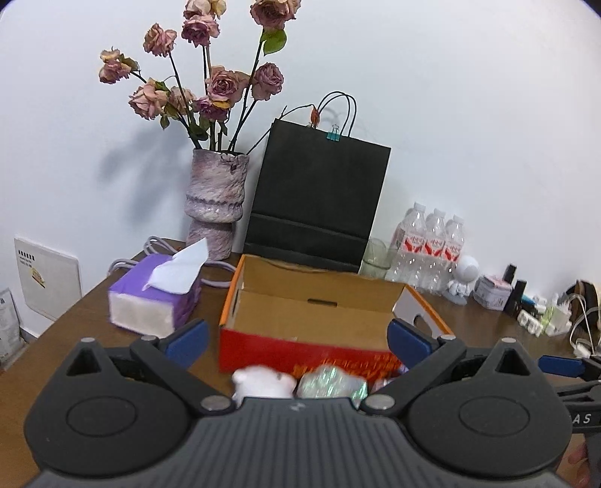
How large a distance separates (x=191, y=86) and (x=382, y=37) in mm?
501

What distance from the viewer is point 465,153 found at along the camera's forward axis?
0.63m

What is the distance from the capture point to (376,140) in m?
0.63

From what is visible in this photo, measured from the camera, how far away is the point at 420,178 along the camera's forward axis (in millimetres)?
655

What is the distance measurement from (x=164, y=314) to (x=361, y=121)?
58.5 cm

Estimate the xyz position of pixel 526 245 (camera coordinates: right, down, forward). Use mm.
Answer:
(766, -22, 712)

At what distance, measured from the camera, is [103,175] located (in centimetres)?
64.0

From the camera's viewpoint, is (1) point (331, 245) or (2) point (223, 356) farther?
(1) point (331, 245)

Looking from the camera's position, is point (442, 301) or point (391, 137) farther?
point (442, 301)

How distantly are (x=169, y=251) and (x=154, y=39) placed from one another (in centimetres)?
45.4

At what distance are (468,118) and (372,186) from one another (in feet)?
1.27

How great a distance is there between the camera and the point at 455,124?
23.77 inches

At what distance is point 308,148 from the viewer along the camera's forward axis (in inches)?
21.28

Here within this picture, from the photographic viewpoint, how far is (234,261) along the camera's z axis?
63.1 centimetres

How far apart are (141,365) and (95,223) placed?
837mm

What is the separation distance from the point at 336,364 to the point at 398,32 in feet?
2.50

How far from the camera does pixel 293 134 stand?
0.53 meters

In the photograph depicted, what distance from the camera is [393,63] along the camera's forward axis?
1.825 ft

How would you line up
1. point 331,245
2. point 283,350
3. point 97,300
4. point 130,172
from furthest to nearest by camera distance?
point 130,172 → point 331,245 → point 97,300 → point 283,350

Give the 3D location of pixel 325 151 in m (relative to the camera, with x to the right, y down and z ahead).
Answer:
(0.054, -0.205, 0.544)

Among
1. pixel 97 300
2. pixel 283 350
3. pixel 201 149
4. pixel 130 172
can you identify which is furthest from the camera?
pixel 130 172

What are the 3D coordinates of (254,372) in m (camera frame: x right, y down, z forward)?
(-0.045, 0.121, 0.262)
